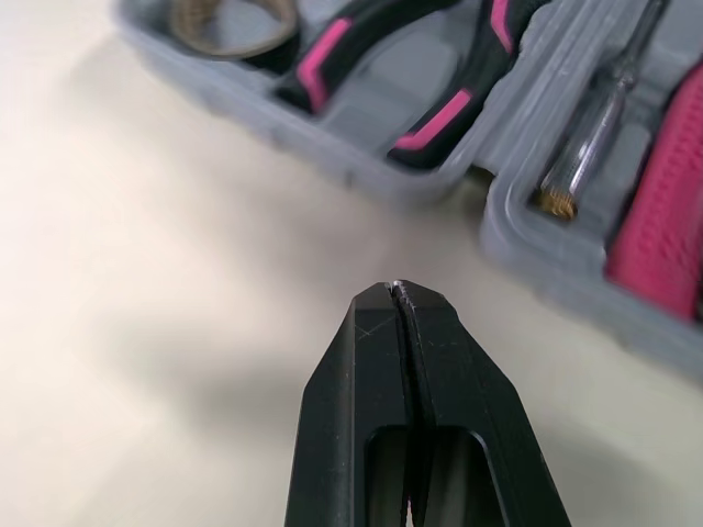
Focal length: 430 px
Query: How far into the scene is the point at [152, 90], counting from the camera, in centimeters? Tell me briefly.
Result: Estimated at 14.4 centimeters.
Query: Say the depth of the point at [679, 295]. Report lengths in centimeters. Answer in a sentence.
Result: It's about 11.0 centimeters away.
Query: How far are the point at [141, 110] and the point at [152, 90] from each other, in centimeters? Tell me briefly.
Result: Looks like 0.8 centimeters.
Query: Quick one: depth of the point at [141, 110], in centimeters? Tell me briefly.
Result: 14.1 centimeters from the camera.
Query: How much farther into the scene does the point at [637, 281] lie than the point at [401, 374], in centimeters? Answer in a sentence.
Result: It's 5.1 centimeters deeper.
